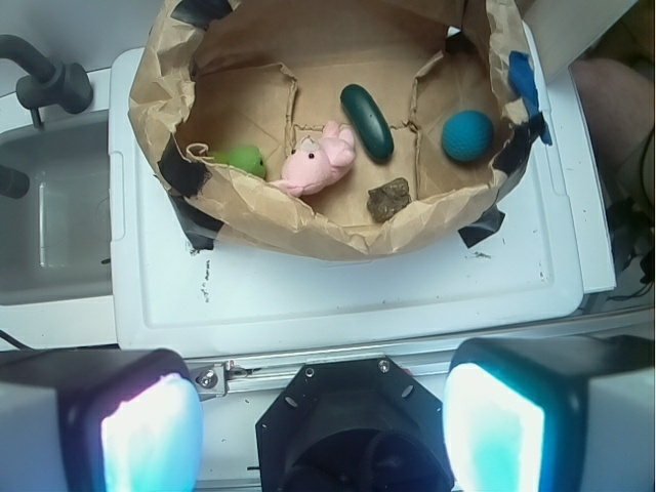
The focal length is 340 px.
I need to know if the white table @ (338,288) is closer than 0.6 m to the camera.
1: No
2: Yes
2: Yes
Could you estimate how far the point at (624,106) is from the camera?
1: 0.209 m
2: 0.446 m
2: 0.446 m
If I drew a straight line from the point at (331,281) to the white table @ (338,288), how long would it be?
0.009 m
What distance separates the point at (566,310) from the point at (258,138)?
1: 0.312 m
2: 0.636 m
1: 0.312 m
